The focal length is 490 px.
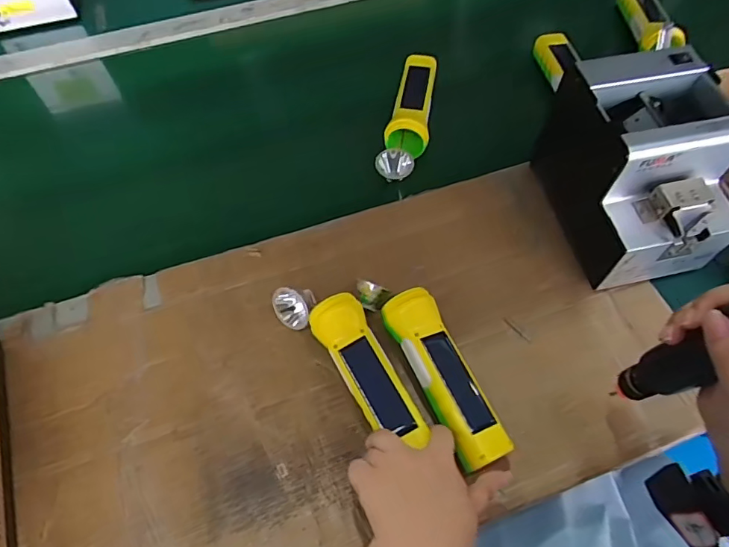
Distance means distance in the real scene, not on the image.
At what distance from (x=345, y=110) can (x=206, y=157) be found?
0.28m

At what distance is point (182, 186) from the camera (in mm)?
932

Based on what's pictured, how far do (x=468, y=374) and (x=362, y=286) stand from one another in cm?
13.3

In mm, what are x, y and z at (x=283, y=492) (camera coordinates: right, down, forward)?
(-69, 188, 422)

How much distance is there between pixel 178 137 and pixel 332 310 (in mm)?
611

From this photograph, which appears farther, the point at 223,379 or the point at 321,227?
the point at 321,227

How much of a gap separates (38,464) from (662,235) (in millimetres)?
594

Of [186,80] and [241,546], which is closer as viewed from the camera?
[241,546]

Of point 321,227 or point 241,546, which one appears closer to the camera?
point 241,546

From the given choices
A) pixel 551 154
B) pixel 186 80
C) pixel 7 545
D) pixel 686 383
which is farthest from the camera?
pixel 186 80

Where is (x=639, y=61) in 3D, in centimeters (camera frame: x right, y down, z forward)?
(29.4, -22.6, 52.9)

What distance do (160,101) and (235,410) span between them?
65.4cm

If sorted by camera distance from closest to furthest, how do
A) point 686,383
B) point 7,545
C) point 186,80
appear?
point 686,383 < point 7,545 < point 186,80

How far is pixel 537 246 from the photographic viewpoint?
0.54 metres

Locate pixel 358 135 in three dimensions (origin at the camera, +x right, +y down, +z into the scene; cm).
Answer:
(-1.0, -23.1, 83.4)

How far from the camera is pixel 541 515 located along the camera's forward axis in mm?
486

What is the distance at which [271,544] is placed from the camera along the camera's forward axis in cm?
40.5

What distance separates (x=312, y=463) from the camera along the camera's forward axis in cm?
43.3

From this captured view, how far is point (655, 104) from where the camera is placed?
18.12 inches

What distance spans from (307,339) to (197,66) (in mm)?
604

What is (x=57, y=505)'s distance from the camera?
1.373 feet

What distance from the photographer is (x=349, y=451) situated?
43.7 centimetres

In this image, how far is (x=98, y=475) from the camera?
0.43 meters
